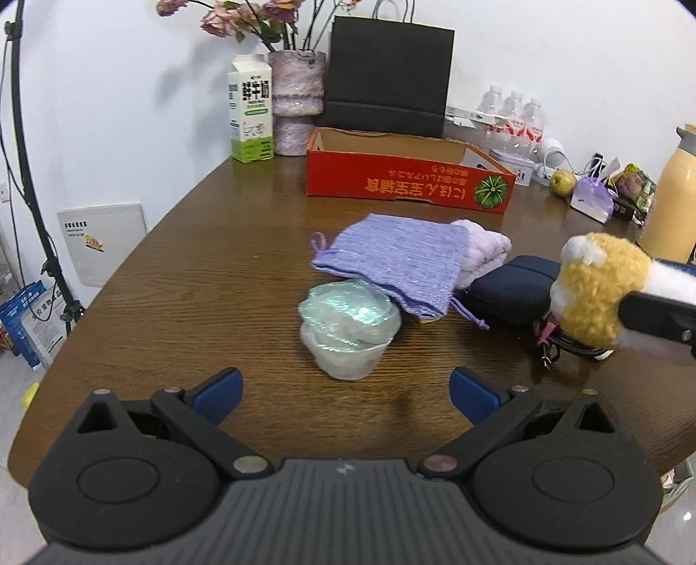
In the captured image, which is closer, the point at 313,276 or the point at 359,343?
the point at 359,343

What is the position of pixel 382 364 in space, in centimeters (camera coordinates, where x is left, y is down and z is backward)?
(-2.5, 5.2, -22.2)

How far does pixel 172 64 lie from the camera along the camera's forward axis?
1.933 ft

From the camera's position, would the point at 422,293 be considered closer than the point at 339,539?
No

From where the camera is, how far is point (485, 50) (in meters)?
0.58

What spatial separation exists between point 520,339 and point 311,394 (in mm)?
179

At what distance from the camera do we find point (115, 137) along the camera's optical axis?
2.249 feet

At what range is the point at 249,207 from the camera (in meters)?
0.43

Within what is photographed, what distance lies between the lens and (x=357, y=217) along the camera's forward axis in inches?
16.26

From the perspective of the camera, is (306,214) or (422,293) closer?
(422,293)

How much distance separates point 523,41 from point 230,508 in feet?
3.15

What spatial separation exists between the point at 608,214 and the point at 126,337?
849mm

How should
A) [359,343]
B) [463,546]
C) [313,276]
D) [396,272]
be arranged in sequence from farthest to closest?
[313,276]
[396,272]
[359,343]
[463,546]

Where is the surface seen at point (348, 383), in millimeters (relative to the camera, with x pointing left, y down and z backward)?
(-2, 62, -208)

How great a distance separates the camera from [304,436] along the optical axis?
0.17m

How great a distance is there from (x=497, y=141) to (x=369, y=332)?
728 millimetres

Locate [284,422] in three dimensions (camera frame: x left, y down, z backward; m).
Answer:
(0.037, 0.079, -0.181)

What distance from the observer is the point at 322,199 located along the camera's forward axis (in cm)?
45.7

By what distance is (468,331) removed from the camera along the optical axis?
25.4 centimetres

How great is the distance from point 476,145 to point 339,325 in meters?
0.65

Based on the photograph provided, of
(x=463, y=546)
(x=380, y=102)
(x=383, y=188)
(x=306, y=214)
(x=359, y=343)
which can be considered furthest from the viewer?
(x=380, y=102)

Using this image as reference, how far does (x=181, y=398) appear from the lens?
3.72 inches

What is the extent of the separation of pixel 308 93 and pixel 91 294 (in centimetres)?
114.2
